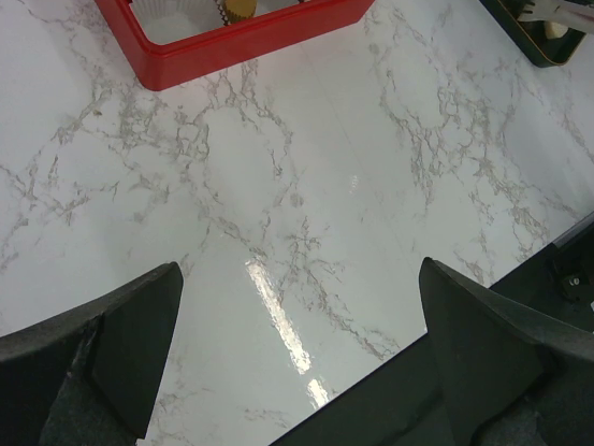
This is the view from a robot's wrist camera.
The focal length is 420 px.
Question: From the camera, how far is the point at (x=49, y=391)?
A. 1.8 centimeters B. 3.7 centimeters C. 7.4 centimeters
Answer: C. 7.4 centimeters

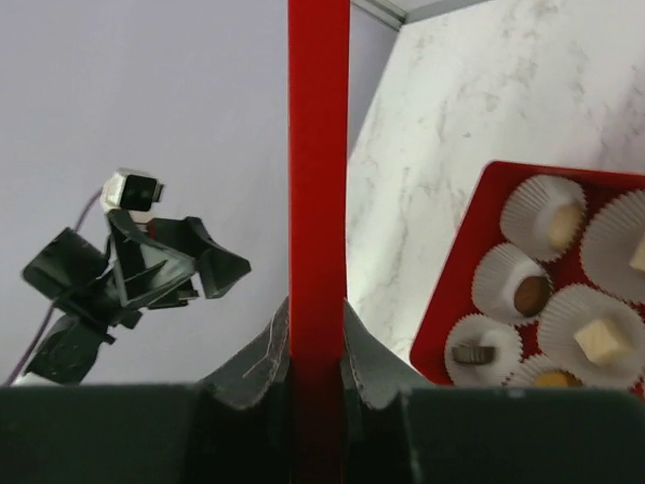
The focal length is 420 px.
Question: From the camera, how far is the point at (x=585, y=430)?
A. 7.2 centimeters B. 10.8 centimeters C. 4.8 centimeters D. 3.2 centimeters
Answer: D. 3.2 centimeters

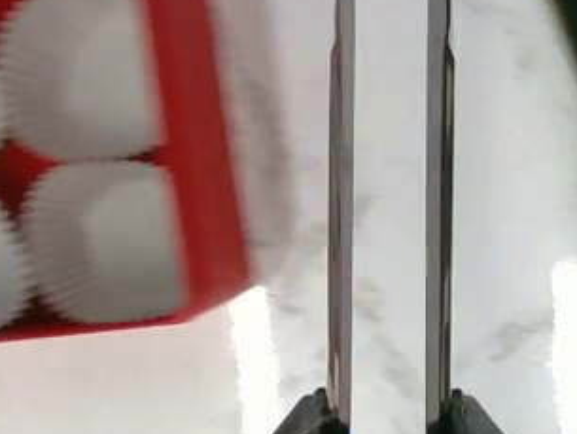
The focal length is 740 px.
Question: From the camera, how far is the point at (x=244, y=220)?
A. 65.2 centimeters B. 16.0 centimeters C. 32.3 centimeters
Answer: C. 32.3 centimeters

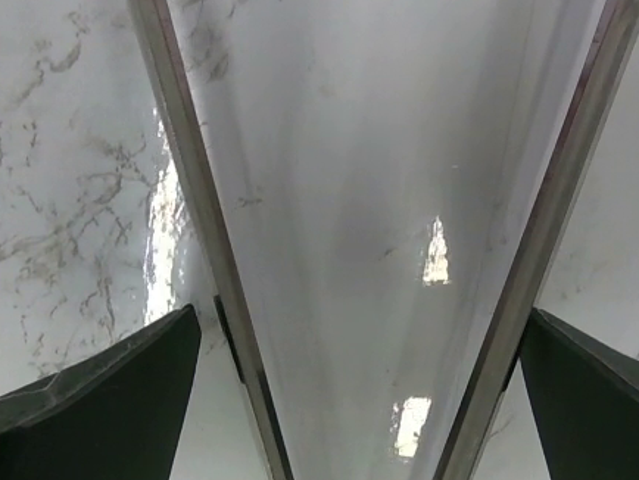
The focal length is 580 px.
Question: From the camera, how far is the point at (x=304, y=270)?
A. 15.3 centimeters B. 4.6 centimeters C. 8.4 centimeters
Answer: A. 15.3 centimeters

